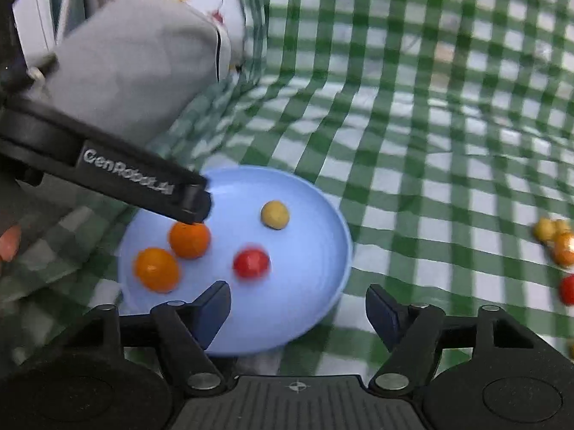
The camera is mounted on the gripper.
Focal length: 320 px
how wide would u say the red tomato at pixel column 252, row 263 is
2.8 centimeters.
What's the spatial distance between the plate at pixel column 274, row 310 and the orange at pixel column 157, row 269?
9.4 centimeters.
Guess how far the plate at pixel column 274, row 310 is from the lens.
23.2 centimeters.
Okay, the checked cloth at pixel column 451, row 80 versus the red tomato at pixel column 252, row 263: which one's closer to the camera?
The red tomato.
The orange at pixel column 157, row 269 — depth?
22.6 centimeters.
